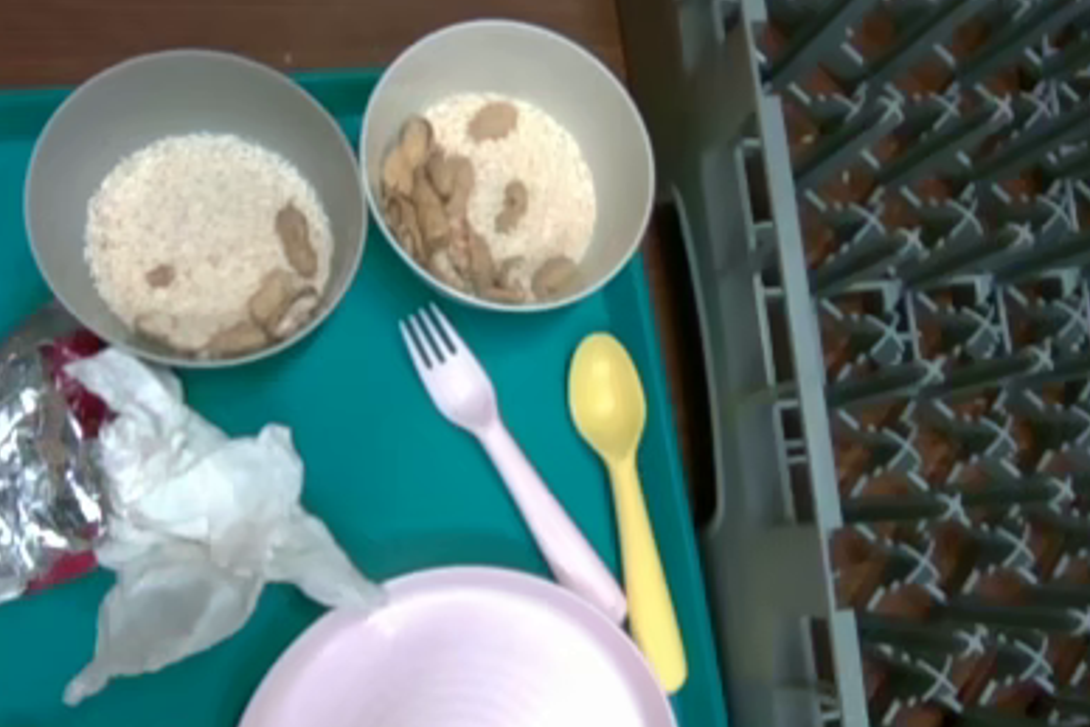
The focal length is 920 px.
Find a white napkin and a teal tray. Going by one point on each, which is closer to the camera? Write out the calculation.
White napkin: pixel (214, 531), depth ≈ 34.3 cm
Teal tray: pixel (400, 478), depth ≈ 38.6 cm
Compare the depths: 34.3 < 38.6
Closer to the camera: white napkin
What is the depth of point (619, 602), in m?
0.40
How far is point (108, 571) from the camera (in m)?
0.36
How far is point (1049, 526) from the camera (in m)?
0.45
